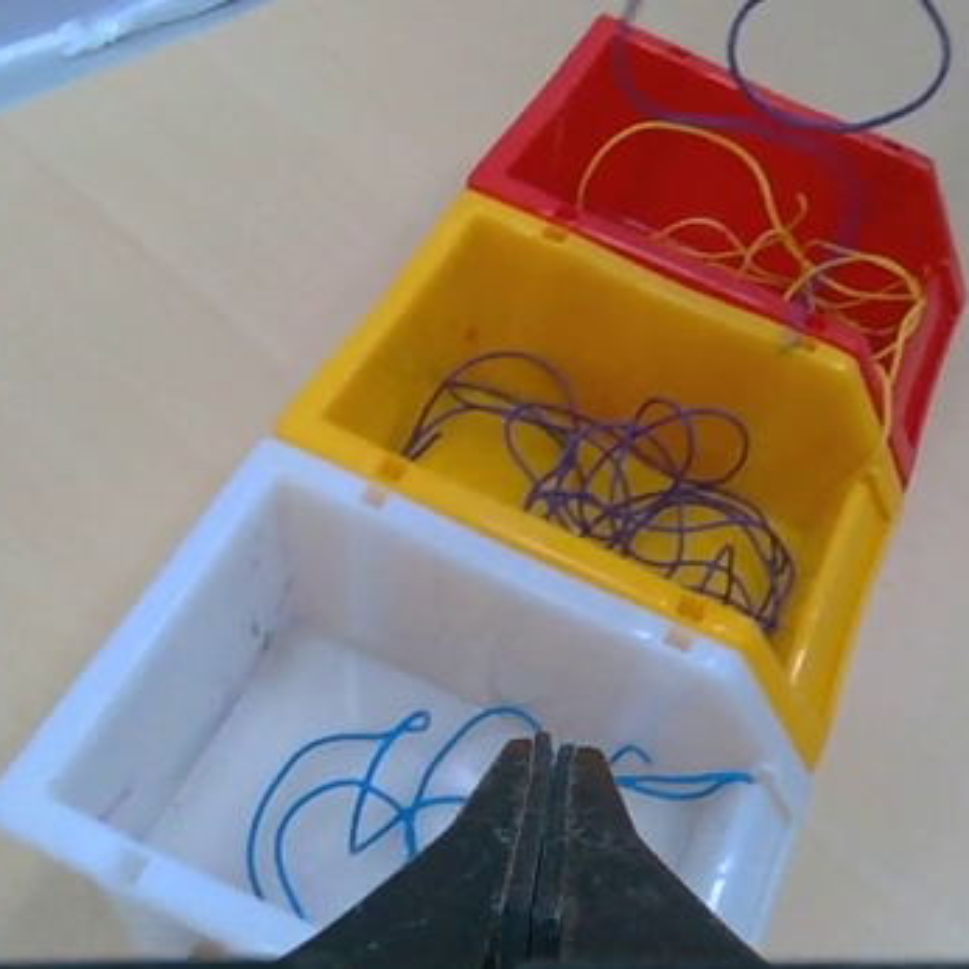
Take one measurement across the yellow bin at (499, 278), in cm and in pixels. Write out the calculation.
Real span: about 17.8 cm
Opposite edges: (391, 288), (869, 586)
Span in pixels = sqrt((869 - 391)^2 + (586 - 288)^2) = 563 px
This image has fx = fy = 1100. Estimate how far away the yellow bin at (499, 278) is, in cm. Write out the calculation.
Depth = focal length * real span / span in pixels = 1100 * 17.8 / 563 = 34.8 cm
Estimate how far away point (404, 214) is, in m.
0.453
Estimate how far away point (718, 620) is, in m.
0.290
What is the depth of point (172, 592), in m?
0.268
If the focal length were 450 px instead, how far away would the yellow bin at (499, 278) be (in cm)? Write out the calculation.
Depth = focal length * real span / span in pixels = 450 * 17.8 / 563 = 14.2 cm
